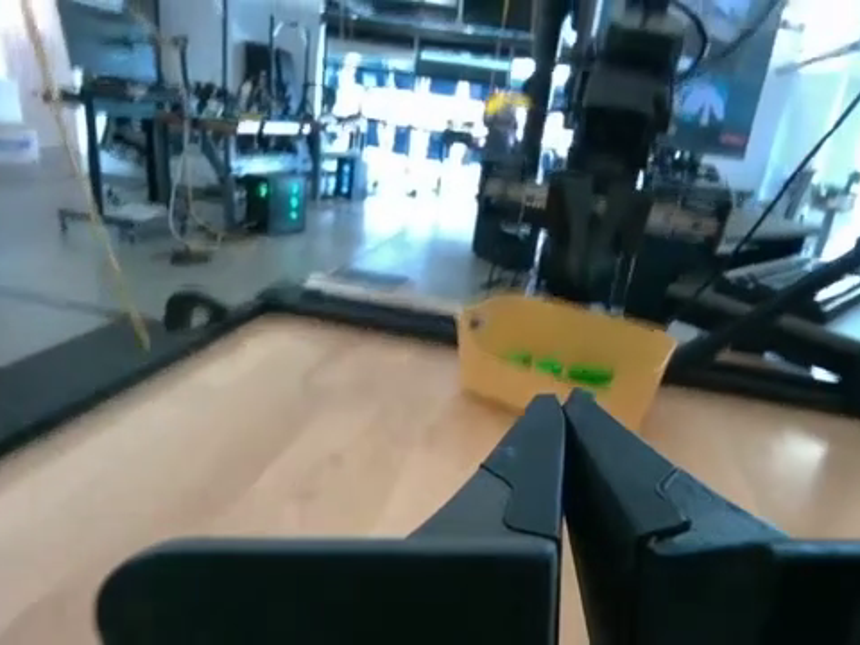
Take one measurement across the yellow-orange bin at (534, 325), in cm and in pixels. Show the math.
True size: about 18.8 cm
Opposite edges: (460, 342), (661, 376)
Size in pixels = sqrt((661 - 460)^2 + (376 - 342)^2) = 204 px
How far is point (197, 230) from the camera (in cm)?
449.1
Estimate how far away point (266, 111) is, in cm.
468.4
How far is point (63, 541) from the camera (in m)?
0.337
